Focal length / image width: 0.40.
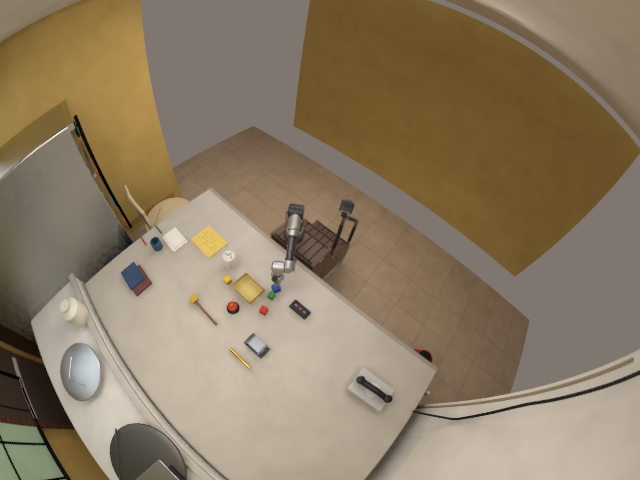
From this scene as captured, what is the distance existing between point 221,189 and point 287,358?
2826mm

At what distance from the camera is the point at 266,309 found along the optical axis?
1.783 m

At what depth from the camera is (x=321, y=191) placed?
3.896 meters

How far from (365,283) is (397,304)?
18.87 inches

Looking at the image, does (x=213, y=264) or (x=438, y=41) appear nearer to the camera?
(x=213, y=264)

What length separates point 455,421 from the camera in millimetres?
1161

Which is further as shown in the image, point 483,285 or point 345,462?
point 483,285

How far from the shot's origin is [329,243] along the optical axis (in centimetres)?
259.0

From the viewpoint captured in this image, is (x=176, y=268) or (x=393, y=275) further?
(x=393, y=275)

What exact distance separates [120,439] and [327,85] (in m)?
5.030

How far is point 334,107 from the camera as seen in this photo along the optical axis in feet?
13.194

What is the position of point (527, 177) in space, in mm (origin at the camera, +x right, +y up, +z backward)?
(2786, 839, -2601)

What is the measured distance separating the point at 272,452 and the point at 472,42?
4.377 meters

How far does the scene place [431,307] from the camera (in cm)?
302.8

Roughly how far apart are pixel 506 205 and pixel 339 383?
3324 mm

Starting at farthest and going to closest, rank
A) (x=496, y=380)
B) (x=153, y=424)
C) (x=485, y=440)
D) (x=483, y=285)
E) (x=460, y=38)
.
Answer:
1. (x=483, y=285)
2. (x=496, y=380)
3. (x=460, y=38)
4. (x=153, y=424)
5. (x=485, y=440)

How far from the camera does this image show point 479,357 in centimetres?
268.0

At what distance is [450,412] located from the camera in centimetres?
128.9

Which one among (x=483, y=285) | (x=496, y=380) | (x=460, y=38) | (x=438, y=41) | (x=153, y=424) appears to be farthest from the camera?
(x=483, y=285)

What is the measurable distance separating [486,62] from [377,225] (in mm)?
2733

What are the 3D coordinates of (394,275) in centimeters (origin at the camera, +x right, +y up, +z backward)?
(96.7, -46.1, -322.8)

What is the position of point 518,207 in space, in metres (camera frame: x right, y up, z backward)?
(2.860, 0.468, -2.924)

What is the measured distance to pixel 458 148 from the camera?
3.103 metres
